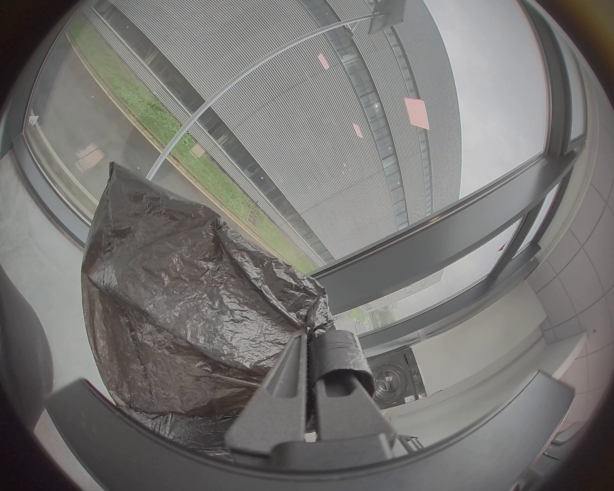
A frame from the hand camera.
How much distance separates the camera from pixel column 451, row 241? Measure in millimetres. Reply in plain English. The distance from the camera to pixel column 451, row 241 is 469 mm.
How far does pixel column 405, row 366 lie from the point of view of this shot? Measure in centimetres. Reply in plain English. The distance from the camera to pixel column 405, row 366 is 146.9 cm.
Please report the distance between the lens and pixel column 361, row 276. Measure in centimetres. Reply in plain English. Pixel column 361, row 276 is at a depth of 55.2 cm.
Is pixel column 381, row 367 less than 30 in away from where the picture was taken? no
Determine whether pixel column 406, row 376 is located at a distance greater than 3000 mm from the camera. no
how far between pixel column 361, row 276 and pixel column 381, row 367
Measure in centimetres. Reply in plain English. The Euclidean distance from pixel column 361, row 276 to pixel column 381, row 367 measures 184.6 cm.
